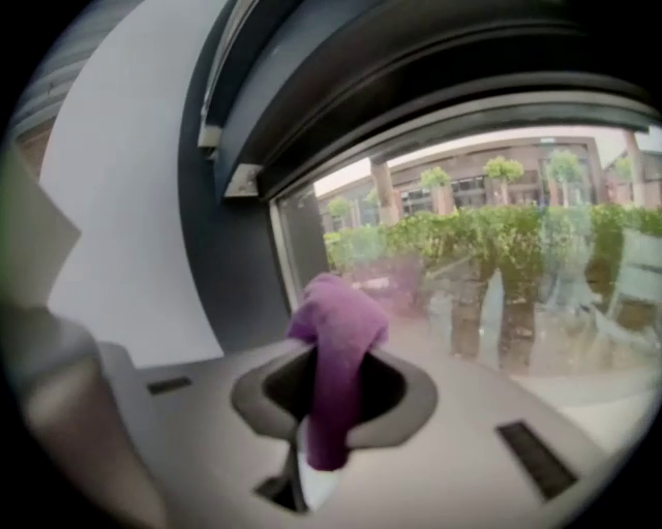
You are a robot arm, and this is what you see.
how far away is the cloth seen at column 337, row 337 from the camera in this shot
Roughly is fine. 81 mm
How far is the spot at column 353, row 346 from me, looking through this camera? Roughly is fine. 78 mm
The spot at column 307, row 311 — depth? Roughly is fine. 99 mm
camera to the spot at column 325, row 337 distance pls
Roughly is fine. 84 mm
Quick check: how far is the spot at column 312, row 397 from the spot at column 340, row 391? Roughly is fine. 20 mm
How distant is the cloth seen at column 337, row 337 from the spot at column 307, row 311? Roughly is fine. 27 mm
What distance separates the spot at column 312, row 397 from the camera? Roughly is fine. 76 mm
